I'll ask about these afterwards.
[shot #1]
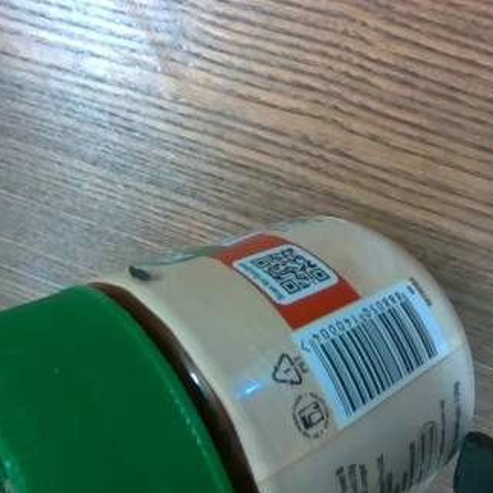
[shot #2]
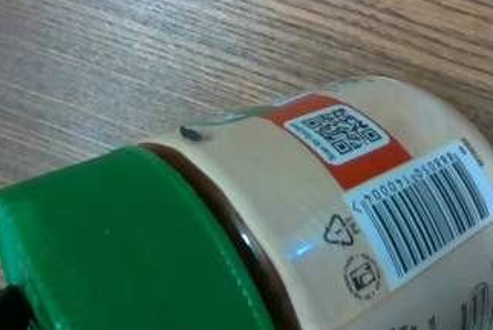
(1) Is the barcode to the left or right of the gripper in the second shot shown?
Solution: right
